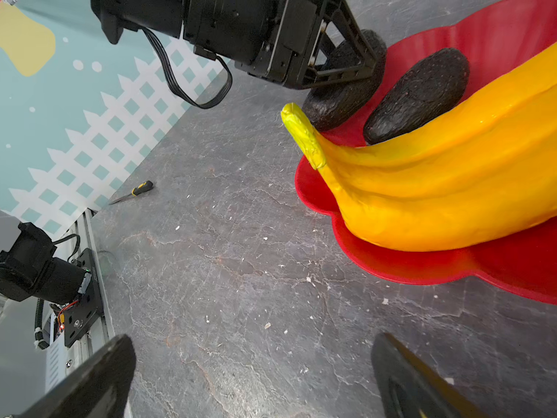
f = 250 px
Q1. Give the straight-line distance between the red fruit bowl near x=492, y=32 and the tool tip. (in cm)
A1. 31.0

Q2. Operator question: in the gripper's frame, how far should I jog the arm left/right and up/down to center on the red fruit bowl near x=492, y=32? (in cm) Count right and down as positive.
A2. 21.2, -12.0

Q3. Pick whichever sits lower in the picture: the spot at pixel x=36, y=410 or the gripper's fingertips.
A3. the spot at pixel x=36, y=410

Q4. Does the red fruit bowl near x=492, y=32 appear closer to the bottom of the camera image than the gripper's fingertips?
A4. no

